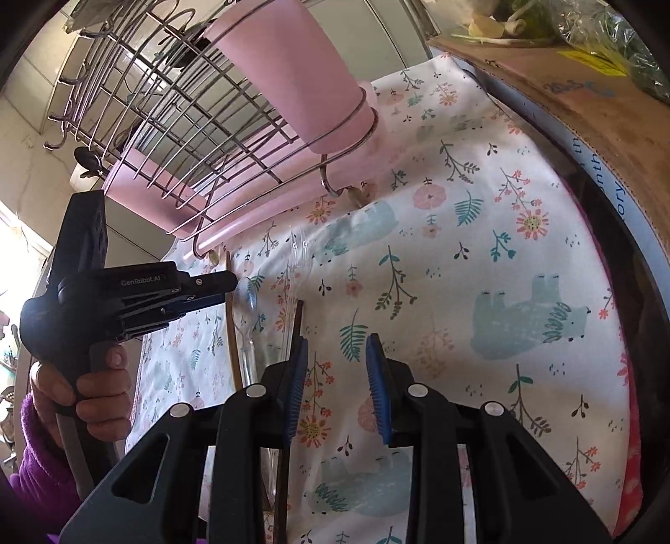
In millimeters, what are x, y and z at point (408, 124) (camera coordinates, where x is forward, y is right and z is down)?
(207, 68, -143)

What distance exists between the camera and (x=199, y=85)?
0.647 metres

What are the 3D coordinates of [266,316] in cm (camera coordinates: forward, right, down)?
(19.5, -5.4, 3.1)

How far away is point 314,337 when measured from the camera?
0.541ft

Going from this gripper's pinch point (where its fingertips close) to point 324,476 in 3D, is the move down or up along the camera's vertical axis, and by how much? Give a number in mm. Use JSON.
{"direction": "down", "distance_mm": 75}

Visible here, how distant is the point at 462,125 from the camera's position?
0.541ft

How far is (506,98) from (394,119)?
0.435ft

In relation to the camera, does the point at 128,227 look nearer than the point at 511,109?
No

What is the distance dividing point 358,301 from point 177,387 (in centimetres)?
21.8

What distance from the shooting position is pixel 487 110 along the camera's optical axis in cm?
15.7

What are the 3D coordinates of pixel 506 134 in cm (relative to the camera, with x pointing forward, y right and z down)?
(13.4, 12.2, -10.2)

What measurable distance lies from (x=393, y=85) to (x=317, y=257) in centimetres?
23.5

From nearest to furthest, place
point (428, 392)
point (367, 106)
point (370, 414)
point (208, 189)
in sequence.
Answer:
point (428, 392) < point (370, 414) < point (367, 106) < point (208, 189)

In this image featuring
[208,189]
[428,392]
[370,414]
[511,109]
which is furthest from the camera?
[208,189]

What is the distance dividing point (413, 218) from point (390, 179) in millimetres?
49

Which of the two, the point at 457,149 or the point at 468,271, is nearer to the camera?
the point at 468,271

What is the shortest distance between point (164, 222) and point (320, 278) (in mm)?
204

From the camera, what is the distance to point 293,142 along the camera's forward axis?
22.1cm

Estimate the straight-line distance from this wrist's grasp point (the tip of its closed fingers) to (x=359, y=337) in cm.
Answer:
2.3

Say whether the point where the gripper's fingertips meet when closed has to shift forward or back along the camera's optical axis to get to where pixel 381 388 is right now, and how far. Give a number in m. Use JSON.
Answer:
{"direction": "back", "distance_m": 0.046}

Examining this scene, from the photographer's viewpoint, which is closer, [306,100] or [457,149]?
[306,100]

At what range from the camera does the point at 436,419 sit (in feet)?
0.208

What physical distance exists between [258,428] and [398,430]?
0.042 m

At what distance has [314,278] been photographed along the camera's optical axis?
18.4cm

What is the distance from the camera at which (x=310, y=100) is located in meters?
0.132

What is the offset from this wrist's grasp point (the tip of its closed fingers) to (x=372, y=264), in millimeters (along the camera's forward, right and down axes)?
(33, 22, -44)

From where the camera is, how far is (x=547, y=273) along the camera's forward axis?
0.326 ft
